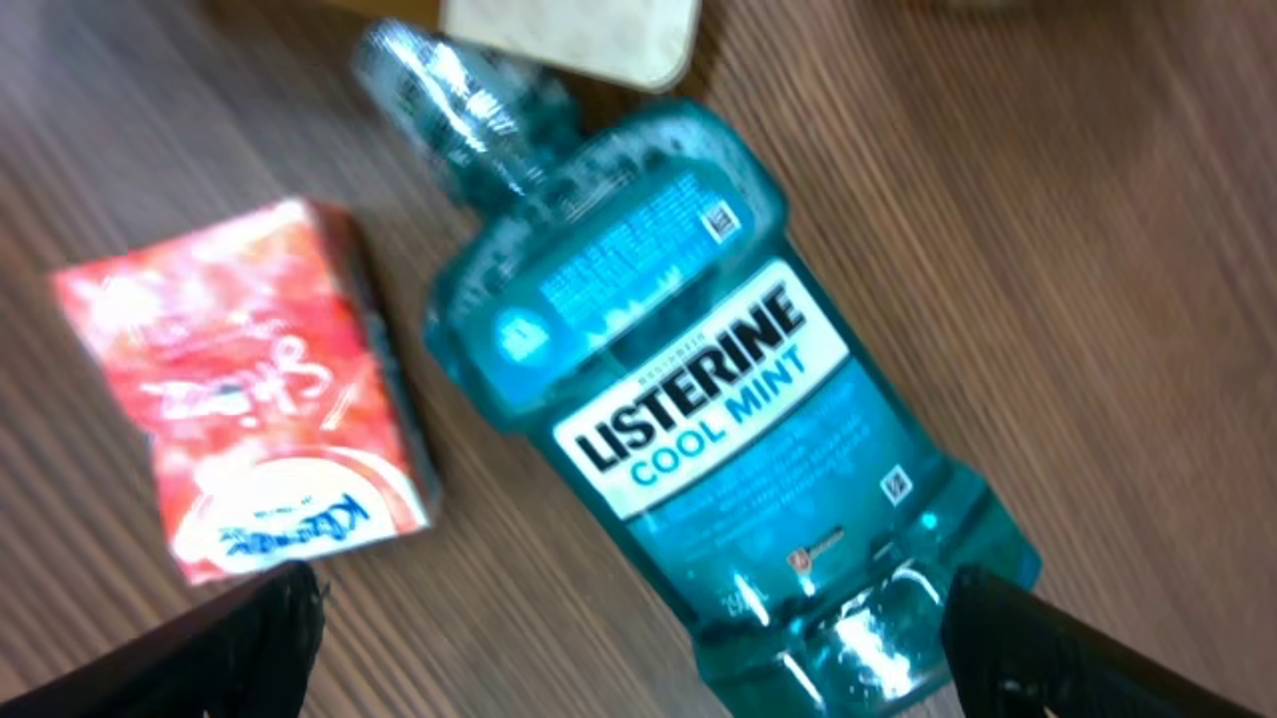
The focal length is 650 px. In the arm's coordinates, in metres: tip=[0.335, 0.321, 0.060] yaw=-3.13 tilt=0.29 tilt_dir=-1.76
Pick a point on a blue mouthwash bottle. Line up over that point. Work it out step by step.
Blue mouthwash bottle: at (641, 338)
Going straight down, the gripper lands at: (624, 527)
Offset right in the image ≈ 0.002 m
Offset up in the image ≈ 0.036 m
Image right, in the arm's axes = (cos(yaw), sin(yaw)) = (cos(-3.13), sin(-3.13)) = (-1.000, -0.012)
Image up, in the arm's axes = (-sin(yaw), cos(yaw)) = (0.012, -1.000)
Move = offset right × image right + offset up × image up = 0.002 × (-1.000, -0.012) + 0.036 × (0.012, -1.000) = (-0.002, -0.036) m
Goal = tip + move = (0.335, 0.321) + (-0.002, -0.036) = (0.333, 0.285) m
Length of the move = √((-0.002)² + (-0.036)²) = 0.036 m
Lined up before the move (within 0.02 m)? 0.036 ≥ 0.02, so no
